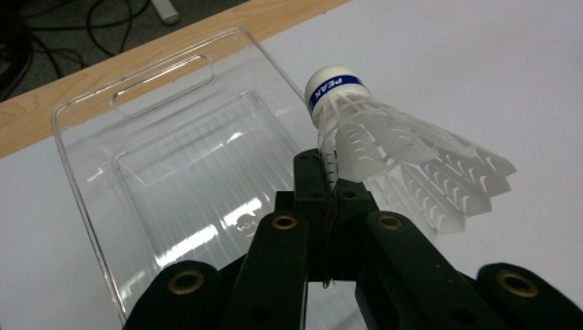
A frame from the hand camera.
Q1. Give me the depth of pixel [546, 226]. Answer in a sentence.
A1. Seen from the camera, pixel [546, 226] lies at a depth of 248mm.

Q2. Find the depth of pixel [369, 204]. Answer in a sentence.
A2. The estimated depth of pixel [369, 204] from the camera is 83mm.

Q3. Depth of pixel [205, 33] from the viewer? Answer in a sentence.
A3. The distance between the lens and pixel [205, 33] is 375mm.

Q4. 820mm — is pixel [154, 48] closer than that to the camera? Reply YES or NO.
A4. YES

